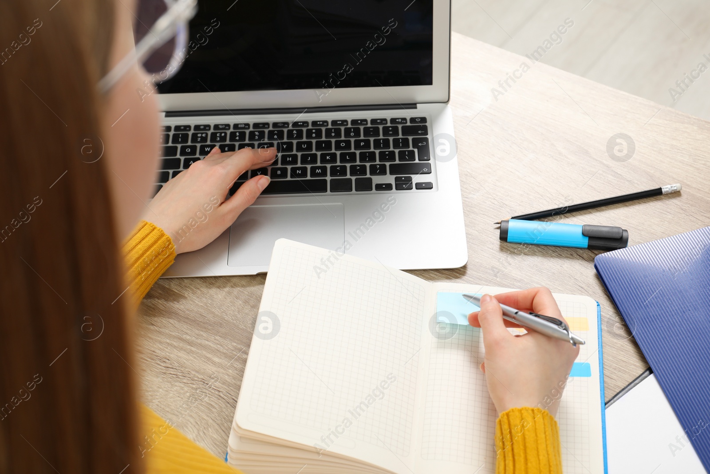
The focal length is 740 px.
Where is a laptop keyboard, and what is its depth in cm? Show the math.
Location: (312, 153)
Edge pixels: (163, 149), (429, 157)
Span in pixels = √((429 − 163)² + (157 − 149)²) = 266 px
Actual span ≈ 26.7 cm
Depth = focal length × actual span / span in pixels = 740 × 26.7 / 266 = 74.3 cm
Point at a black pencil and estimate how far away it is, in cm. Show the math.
Location: (598, 202)
Edge pixels: (495, 222), (681, 187)
Span in pixels = √((681 − 495)² + (222 − 187)²) = 189 px
Actual span ≈ 18.2 cm
Depth = focal length × actual span / span in pixels = 740 × 18.2 / 189 = 71.3 cm
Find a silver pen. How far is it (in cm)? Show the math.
Location: (534, 322)
Edge pixels: (463, 295), (583, 340)
Span in pixels = √((583 − 463)² + (340 − 295)²) = 128 px
Actual span ≈ 10.5 cm
Depth = focal length × actual span / span in pixels = 740 × 10.5 / 128 = 60.7 cm
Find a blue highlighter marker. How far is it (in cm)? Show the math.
Location: (563, 234)
Edge pixels: (500, 230), (627, 239)
Span in pixels = √((627 − 500)² + (239 − 230)²) = 127 px
Actual span ≈ 11.8 cm
Depth = focal length × actual span / span in pixels = 740 × 11.8 / 127 = 68.8 cm
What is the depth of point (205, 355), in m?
0.645
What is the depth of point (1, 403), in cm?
37.1
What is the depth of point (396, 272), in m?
0.655
